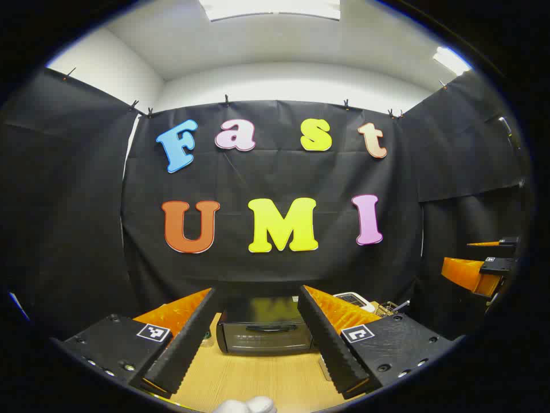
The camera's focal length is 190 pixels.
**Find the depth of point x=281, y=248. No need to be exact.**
82 cm

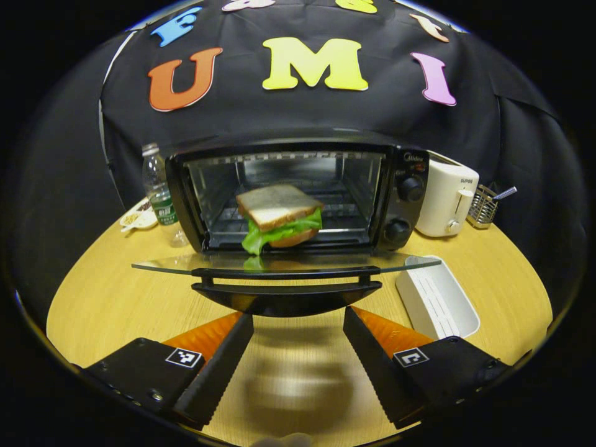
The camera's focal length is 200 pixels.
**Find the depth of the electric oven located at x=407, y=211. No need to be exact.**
23 cm

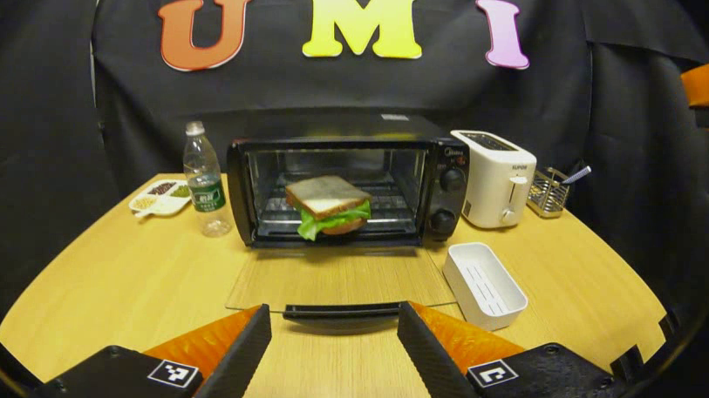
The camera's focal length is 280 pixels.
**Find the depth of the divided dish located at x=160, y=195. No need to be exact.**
51 cm

